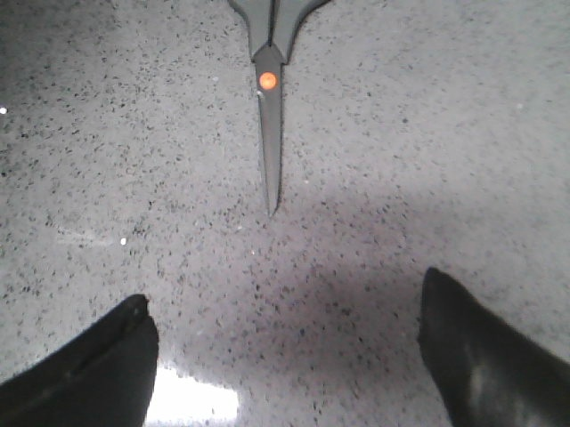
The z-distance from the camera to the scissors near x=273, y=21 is 10.8 inches.
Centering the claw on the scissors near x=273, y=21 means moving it 0.4 inches left and 3.2 inches up.
